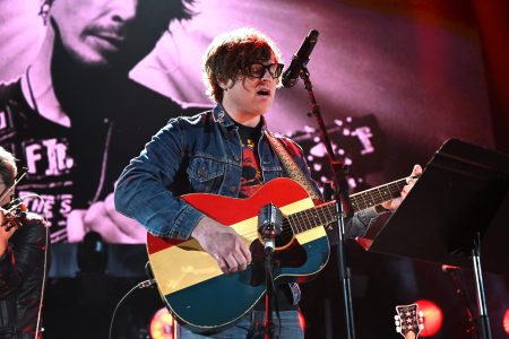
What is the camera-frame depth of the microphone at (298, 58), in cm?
288.5
